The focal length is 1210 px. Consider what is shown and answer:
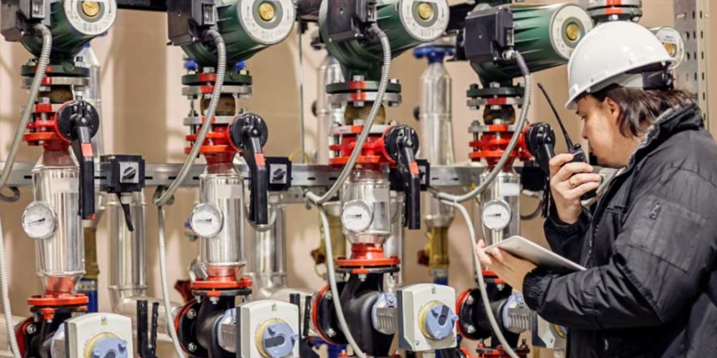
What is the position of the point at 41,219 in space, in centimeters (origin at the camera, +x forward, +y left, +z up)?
(273, 71, -9)

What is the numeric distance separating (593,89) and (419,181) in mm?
879

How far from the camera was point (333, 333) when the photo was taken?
3.16m

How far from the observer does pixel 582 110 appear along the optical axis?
224cm

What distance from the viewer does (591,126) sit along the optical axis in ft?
7.21

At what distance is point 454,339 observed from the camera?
10.2ft

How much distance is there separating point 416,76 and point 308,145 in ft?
1.59

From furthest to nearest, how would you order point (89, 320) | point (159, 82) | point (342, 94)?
point (159, 82) > point (342, 94) > point (89, 320)

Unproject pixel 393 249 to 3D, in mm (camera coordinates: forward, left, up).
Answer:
(3582, -104, -208)

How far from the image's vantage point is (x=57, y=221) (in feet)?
9.05

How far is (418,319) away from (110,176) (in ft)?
2.73

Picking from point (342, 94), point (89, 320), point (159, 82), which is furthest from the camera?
point (159, 82)

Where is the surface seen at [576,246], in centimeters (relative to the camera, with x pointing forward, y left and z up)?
(243, -44, -14)

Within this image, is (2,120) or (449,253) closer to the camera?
(2,120)

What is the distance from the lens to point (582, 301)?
2.01 m

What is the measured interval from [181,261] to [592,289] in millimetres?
2145

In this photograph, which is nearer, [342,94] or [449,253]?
[342,94]

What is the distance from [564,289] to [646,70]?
44 cm

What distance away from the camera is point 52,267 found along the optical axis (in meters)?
2.78

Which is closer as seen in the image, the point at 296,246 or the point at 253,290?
the point at 253,290

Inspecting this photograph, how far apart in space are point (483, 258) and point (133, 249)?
1451 millimetres

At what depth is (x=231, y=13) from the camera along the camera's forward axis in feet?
9.48

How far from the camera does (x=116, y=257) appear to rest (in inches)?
135
